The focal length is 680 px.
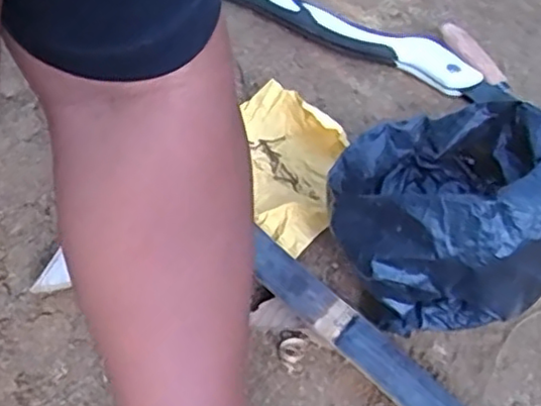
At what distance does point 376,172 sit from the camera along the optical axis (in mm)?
544

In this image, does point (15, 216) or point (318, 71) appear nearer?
point (15, 216)

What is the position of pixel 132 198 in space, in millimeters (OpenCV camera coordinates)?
(-59, -2, 286)

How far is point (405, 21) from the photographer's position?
737mm

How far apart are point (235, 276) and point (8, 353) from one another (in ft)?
0.757

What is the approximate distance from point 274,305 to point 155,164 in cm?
23.8

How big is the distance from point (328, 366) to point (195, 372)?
0.634ft

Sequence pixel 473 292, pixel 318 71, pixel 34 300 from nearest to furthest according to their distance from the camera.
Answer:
pixel 473 292
pixel 34 300
pixel 318 71

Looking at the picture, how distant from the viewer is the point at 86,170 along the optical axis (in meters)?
0.293

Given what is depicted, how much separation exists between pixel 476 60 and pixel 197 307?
0.459 m

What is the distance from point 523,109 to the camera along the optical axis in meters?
0.494

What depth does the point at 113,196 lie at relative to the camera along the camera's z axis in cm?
29.0

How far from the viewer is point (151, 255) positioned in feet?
0.960

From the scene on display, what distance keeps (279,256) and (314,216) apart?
5.4 centimetres

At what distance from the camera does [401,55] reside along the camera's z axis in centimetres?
65.8

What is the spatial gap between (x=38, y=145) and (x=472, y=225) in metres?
0.360

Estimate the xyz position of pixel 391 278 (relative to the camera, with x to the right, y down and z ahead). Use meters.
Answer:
(0.079, 0.049, 0.448)

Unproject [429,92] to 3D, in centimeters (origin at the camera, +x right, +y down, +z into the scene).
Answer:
(15.4, -10.7, 65.2)

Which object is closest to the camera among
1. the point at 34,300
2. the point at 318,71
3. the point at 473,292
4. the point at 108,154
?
the point at 108,154

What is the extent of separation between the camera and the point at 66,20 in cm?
22.8

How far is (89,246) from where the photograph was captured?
0.306 metres

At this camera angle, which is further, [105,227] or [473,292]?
[473,292]

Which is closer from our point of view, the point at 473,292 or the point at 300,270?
the point at 473,292
